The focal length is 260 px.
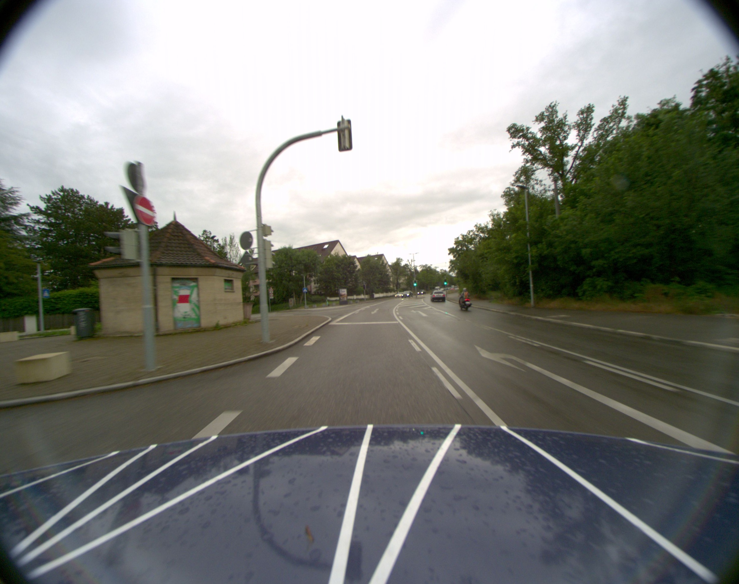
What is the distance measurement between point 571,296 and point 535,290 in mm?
2129

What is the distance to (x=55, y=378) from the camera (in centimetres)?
499

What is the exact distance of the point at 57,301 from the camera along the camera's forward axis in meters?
20.3

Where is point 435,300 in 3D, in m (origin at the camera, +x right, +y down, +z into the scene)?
(7.85, 0.67, 31.46)

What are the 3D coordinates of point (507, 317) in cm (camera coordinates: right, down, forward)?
(772, 127, 1463)

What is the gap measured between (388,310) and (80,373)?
18.4 meters

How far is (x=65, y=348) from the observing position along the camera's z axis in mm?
8371

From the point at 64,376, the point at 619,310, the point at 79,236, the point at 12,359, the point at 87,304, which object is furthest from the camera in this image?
the point at 79,236

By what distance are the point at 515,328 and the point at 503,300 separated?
593 inches

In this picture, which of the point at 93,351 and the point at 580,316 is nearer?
the point at 93,351

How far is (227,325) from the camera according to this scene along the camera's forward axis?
36.8ft

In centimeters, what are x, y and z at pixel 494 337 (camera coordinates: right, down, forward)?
(423, 147, 889)

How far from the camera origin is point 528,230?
1644cm

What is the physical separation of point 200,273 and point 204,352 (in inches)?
170

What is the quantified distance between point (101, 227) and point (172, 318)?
3203 centimetres

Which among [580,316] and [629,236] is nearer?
[580,316]

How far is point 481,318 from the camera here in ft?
48.3

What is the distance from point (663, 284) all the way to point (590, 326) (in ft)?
23.6

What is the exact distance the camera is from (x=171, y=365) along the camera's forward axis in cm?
617

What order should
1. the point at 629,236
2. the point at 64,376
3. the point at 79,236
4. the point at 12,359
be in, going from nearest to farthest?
the point at 64,376, the point at 12,359, the point at 629,236, the point at 79,236

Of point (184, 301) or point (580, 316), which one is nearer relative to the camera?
point (184, 301)

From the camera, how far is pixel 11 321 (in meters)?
18.9

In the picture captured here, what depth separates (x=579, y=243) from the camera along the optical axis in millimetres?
13608
